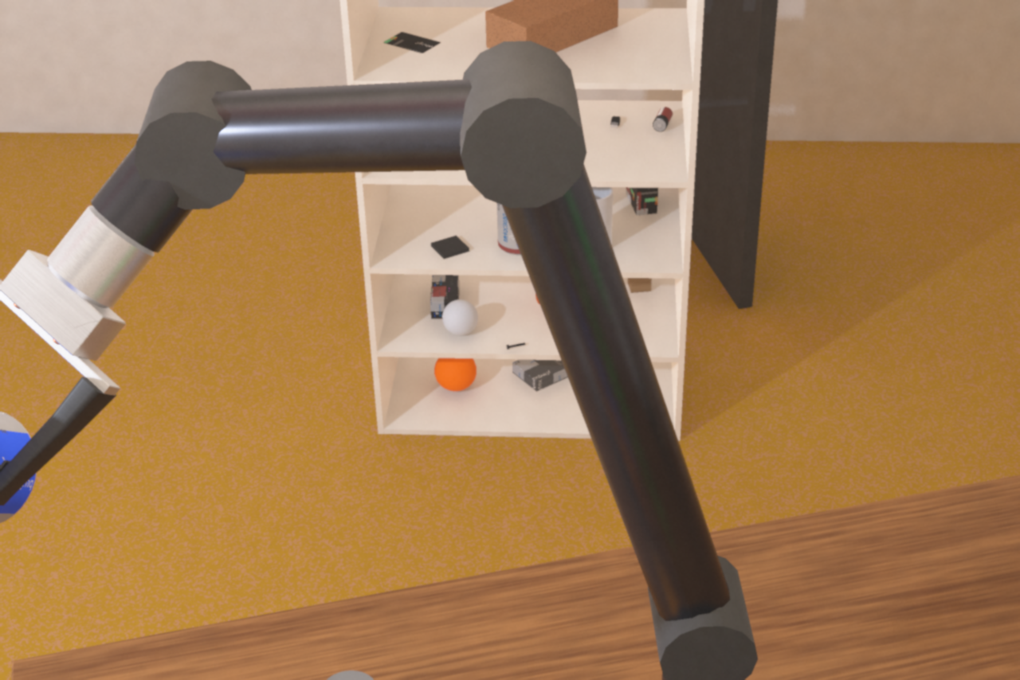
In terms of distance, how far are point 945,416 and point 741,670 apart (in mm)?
2079

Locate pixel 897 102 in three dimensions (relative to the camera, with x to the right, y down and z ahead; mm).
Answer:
(966, -593, 3823)

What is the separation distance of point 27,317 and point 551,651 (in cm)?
51.2

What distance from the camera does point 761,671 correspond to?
1.19 metres

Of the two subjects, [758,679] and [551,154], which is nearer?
[551,154]

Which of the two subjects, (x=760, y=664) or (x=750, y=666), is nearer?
(x=750, y=666)

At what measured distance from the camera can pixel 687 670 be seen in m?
0.99

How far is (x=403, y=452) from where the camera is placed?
2.90 meters

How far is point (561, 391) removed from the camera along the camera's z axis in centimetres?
303.0

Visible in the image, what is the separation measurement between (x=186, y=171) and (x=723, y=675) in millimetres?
468

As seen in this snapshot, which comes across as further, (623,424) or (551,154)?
(623,424)

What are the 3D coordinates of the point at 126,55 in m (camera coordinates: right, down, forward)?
(-0.970, -0.720, 3.881)

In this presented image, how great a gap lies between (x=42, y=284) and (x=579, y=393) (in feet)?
1.05

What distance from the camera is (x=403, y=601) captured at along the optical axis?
4.138 feet

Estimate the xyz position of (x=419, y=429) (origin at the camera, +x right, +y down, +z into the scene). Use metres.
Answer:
(-0.173, 0.172, 2.939)

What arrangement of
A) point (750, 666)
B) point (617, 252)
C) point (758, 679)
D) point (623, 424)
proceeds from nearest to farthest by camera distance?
1. point (623, 424)
2. point (750, 666)
3. point (758, 679)
4. point (617, 252)

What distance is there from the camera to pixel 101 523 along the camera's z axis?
275.1 centimetres

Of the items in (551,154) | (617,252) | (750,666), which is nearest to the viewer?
(551,154)

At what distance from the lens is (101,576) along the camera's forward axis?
103.92 inches

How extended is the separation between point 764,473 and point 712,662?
1868 mm

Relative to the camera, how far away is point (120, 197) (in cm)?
88.3

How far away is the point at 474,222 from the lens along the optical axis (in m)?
2.86

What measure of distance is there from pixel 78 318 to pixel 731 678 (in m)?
0.47
